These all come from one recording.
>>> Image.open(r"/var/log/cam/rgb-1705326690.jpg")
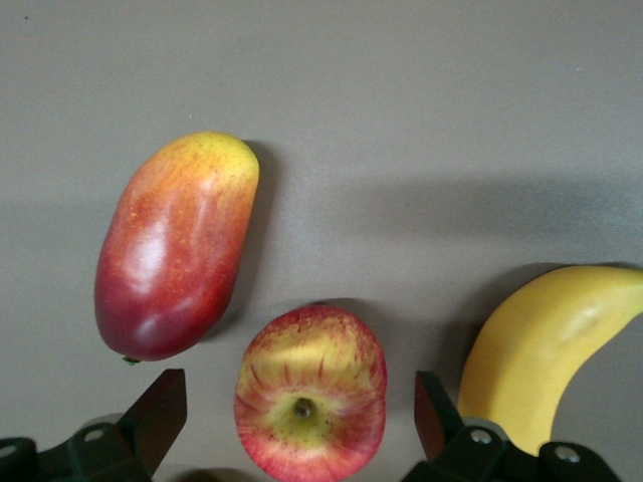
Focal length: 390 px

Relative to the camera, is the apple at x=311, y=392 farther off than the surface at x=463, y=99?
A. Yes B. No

B

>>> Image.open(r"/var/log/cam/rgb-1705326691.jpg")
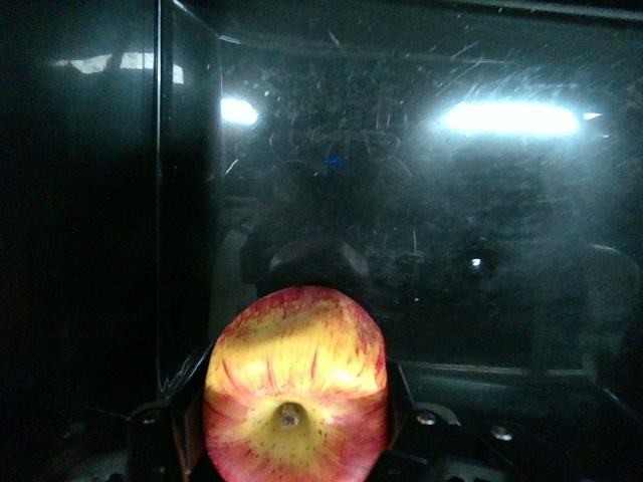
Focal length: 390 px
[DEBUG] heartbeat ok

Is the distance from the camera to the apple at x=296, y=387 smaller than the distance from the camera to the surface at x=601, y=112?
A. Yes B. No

A

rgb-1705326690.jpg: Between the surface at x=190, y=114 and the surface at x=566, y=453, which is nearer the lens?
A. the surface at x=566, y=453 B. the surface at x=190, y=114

A

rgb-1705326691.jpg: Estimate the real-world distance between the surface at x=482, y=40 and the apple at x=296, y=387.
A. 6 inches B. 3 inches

A

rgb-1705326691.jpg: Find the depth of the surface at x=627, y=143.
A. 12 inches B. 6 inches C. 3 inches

B

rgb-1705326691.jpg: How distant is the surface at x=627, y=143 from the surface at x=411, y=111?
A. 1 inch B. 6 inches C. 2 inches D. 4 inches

D

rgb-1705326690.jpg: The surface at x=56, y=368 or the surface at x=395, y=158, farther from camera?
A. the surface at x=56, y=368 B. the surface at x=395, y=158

A

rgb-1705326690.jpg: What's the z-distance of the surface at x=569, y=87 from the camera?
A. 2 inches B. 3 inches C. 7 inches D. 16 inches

C

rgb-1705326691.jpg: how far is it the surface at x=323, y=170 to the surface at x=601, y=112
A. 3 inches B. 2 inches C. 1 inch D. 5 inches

D

